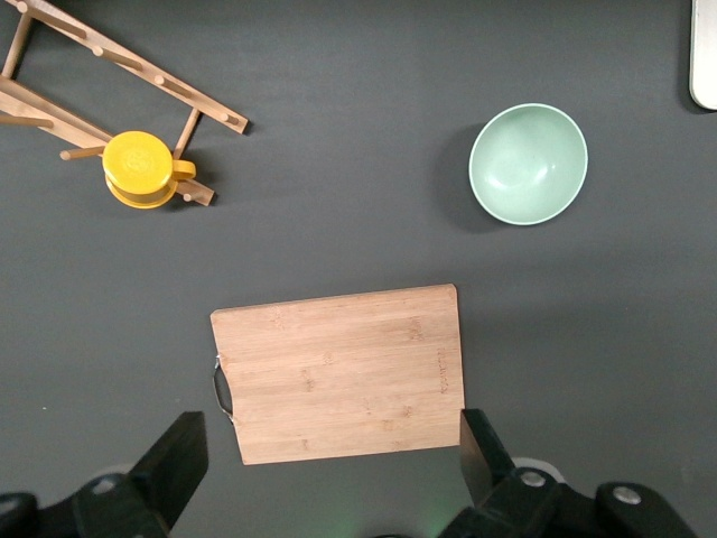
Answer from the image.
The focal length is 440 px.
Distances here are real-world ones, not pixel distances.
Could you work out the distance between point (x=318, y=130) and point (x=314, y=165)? They're about 0.043 m apart.
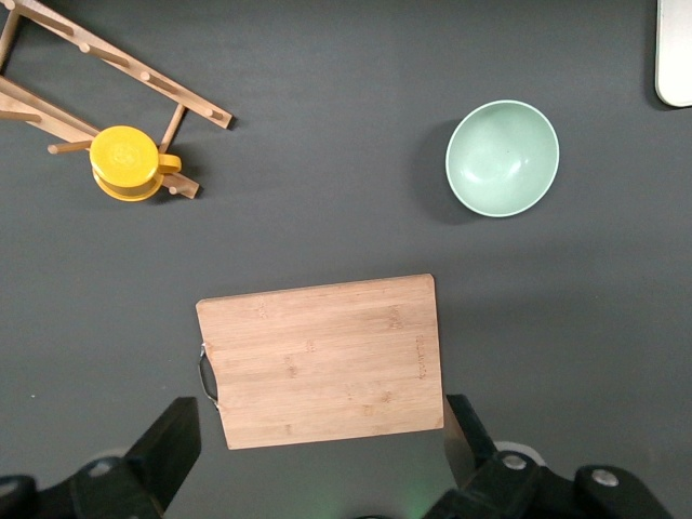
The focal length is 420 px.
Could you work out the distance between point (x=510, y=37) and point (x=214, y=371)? They're about 0.594 m apart.
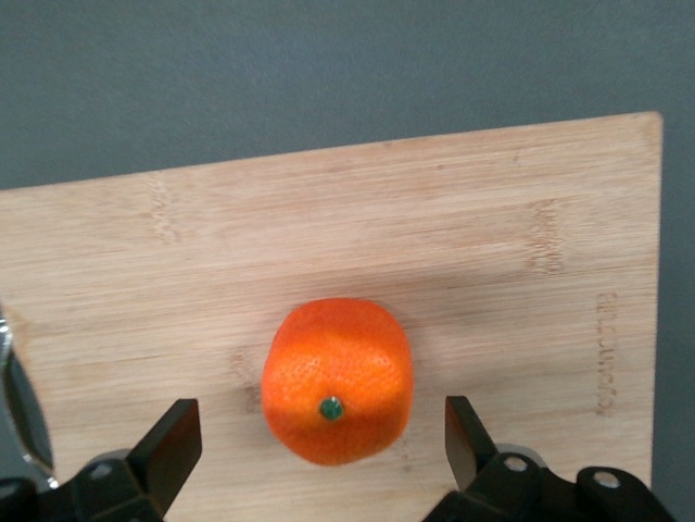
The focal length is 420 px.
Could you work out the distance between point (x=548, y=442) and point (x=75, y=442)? They're about 0.255 m apart.
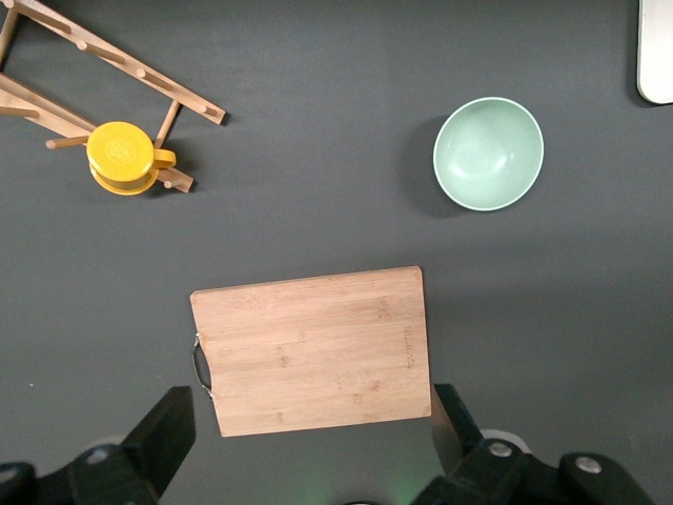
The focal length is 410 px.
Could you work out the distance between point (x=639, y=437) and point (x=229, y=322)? They're about 0.667 m apart.
